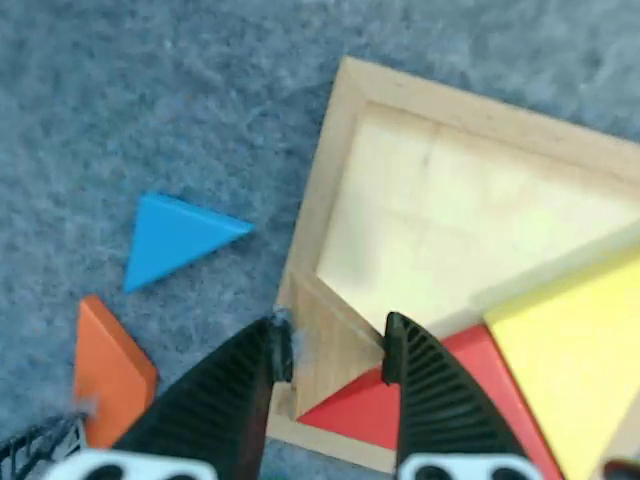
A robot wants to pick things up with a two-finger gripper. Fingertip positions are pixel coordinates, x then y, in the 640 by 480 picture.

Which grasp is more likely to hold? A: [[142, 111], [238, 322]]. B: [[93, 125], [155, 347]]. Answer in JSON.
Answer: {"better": "A", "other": "slips"}

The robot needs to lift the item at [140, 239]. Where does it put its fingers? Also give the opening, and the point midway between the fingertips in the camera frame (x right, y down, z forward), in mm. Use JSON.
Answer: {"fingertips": [[137, 159], [214, 290]], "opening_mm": 46, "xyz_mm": [-48, -4, 140]}

